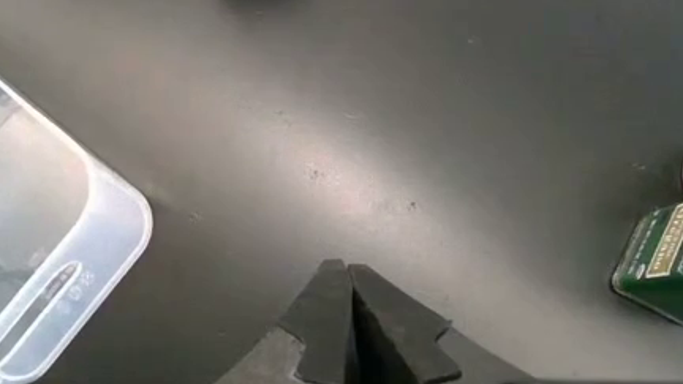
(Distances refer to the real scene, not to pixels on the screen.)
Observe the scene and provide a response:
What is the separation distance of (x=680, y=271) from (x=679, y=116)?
111mm

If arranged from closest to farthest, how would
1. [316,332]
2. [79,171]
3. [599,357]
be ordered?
[316,332]
[599,357]
[79,171]

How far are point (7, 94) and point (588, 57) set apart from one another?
1.106 ft

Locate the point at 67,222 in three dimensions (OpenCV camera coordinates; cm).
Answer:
(-15.5, 1.7, 27.7)

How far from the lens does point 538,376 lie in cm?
25.2

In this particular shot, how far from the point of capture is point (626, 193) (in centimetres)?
27.1

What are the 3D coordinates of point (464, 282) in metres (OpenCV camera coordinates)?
(0.060, 0.045, 0.264)

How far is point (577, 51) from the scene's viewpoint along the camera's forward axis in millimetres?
290

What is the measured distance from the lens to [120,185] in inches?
9.58

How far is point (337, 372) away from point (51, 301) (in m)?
0.197

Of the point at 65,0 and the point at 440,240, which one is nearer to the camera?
the point at 440,240

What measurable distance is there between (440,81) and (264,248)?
13.3 cm

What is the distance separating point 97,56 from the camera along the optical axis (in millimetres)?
303

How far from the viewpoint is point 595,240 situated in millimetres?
266

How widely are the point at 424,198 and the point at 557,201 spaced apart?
66 mm

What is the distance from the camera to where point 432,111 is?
0.286 meters

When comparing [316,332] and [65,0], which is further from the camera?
[65,0]

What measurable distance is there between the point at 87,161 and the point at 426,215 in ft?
0.540

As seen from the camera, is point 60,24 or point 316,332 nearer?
point 316,332

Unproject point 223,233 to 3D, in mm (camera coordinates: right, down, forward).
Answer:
(-64, 22, 275)

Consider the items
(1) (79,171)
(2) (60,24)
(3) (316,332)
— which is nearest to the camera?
(3) (316,332)

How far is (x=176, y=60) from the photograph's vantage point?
0.300 m

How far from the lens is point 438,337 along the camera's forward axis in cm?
7.3
